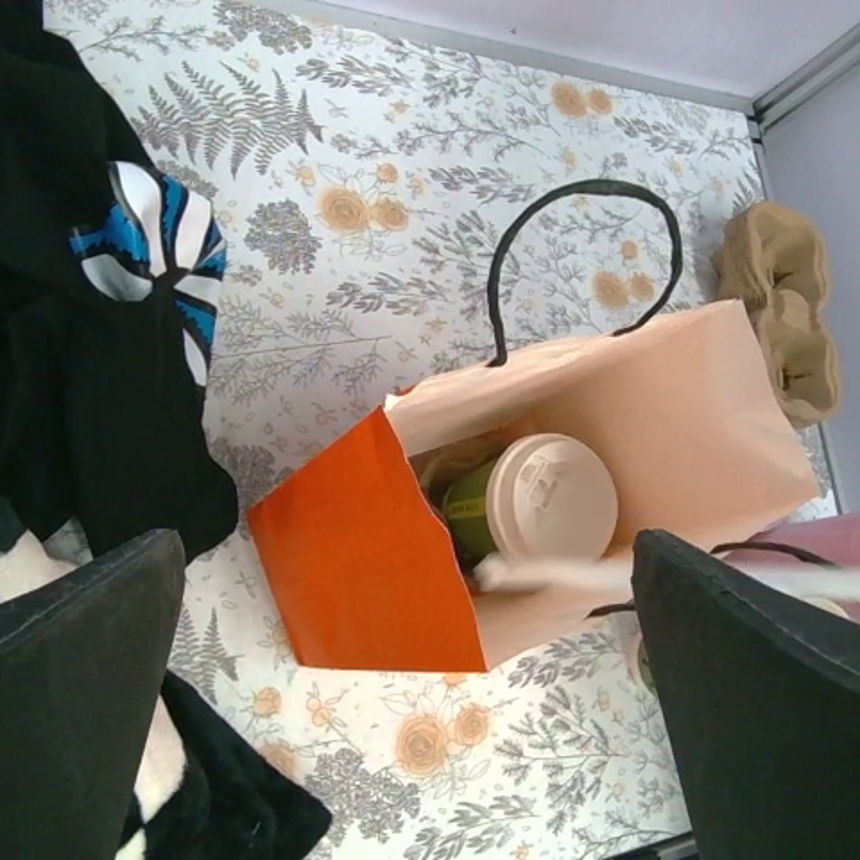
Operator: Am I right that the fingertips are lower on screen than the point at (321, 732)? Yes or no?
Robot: No
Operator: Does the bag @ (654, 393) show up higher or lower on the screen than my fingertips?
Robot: Higher
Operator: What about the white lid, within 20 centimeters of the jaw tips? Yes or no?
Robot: No
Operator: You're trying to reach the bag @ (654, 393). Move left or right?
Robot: Right
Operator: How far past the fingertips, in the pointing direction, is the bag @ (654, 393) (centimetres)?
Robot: Around 22.5 centimeters
